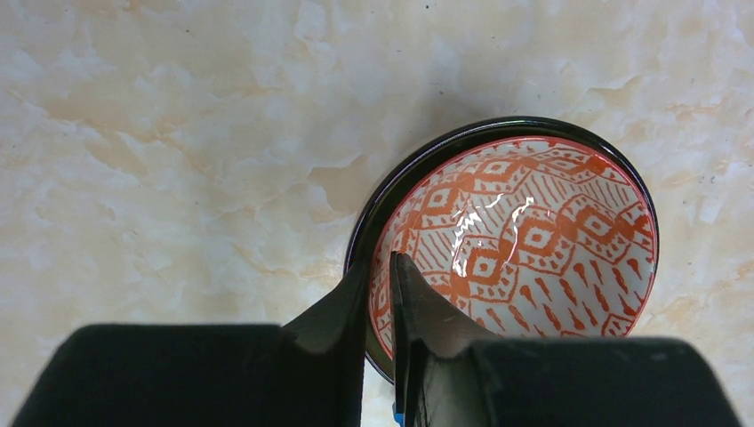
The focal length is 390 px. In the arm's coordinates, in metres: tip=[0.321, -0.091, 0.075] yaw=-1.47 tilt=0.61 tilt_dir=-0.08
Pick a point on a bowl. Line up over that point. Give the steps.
Bowl: pixel (514, 208)
Where the gripper would land: (369, 219)
Gap right in the image: about 0.057 m
Gap up in the image: about 0.017 m
Image right, in the arm's axes = (cos(yaw), sin(yaw)) = (cos(-1.47), sin(-1.47)) = (0.101, -0.995)
Image up, in the arm's axes = (-sin(yaw), cos(yaw)) = (0.995, 0.101)
Move = gap right * image right + gap up * image up = 0.057 * (0.101, -0.995) + 0.017 * (0.995, 0.101) = (0.023, -0.055) m
New position = tip + move = (0.321, -0.091) + (0.023, -0.055) = (0.344, -0.146) m
Distance to move = sqrt(0.023^2 + (-0.055)^2) = 0.060 m
Lined up before moving (within 0.02 m)? 0.060 >= 0.02, so no
